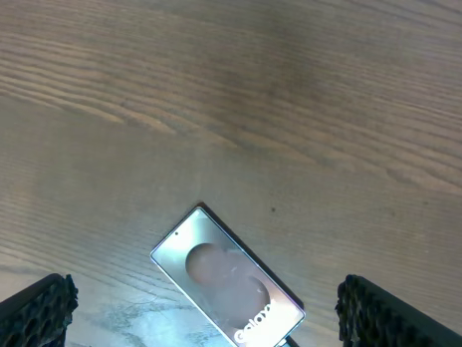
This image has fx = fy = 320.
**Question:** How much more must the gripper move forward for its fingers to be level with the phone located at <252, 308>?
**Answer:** About 17.8 centimeters

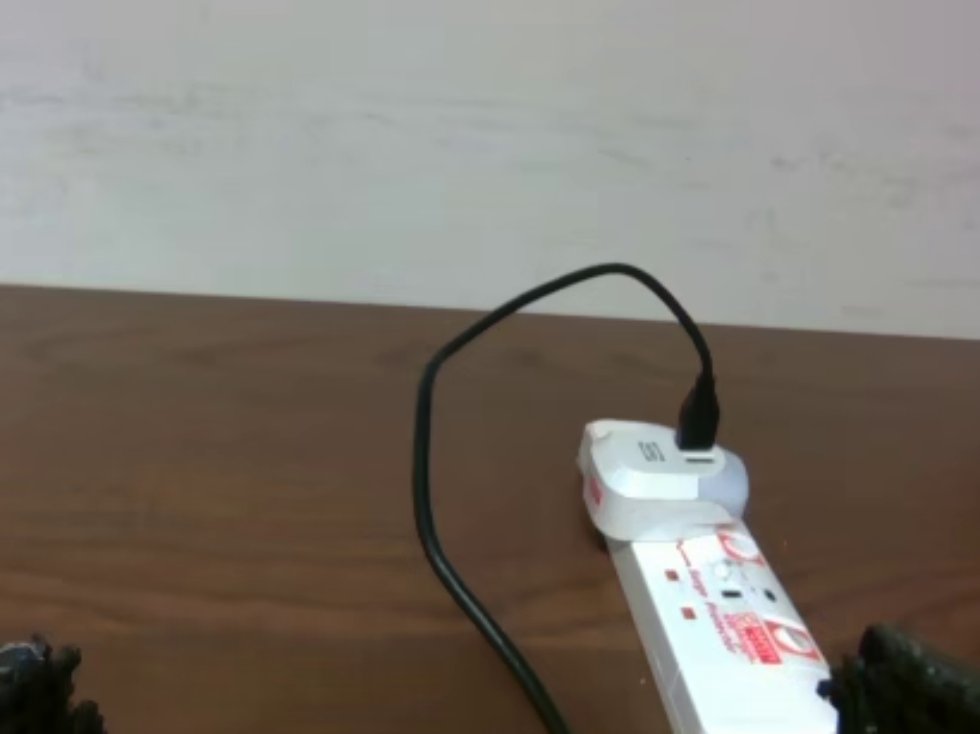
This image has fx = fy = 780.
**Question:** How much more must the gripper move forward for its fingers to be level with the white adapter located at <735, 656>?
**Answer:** About 16.1 centimeters

